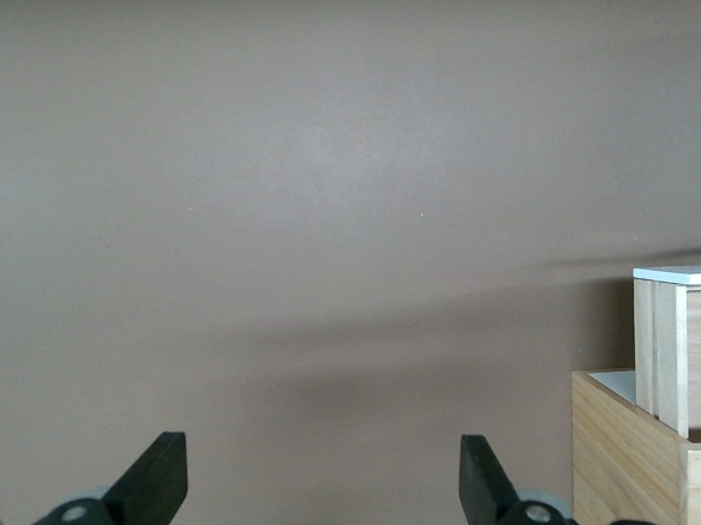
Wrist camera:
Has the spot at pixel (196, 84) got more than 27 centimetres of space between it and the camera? Yes.
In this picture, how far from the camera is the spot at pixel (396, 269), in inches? Around 22.0 inches.
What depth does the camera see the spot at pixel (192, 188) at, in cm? Around 55.3 centimetres.
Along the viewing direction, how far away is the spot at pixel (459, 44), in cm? Around 53.2 centimetres.
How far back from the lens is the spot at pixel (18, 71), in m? Around 0.542 metres.
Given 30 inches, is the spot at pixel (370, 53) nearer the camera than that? Yes.
